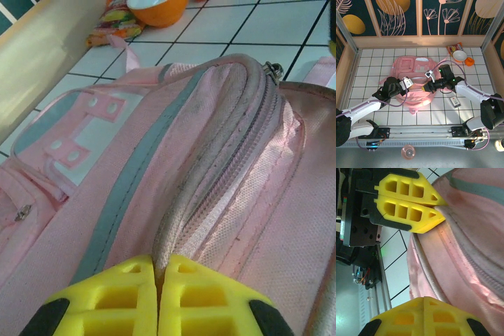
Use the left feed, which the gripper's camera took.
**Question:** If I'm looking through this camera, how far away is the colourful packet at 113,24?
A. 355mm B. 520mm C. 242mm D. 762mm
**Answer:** B

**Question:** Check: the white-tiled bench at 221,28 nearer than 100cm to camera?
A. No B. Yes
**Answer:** B

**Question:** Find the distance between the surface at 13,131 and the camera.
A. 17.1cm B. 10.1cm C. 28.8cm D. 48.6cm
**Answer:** D

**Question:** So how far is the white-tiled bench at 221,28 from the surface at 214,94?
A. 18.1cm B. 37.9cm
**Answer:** B

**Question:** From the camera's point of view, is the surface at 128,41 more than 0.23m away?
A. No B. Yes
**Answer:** B

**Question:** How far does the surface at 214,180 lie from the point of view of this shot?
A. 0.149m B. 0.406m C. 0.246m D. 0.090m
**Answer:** D

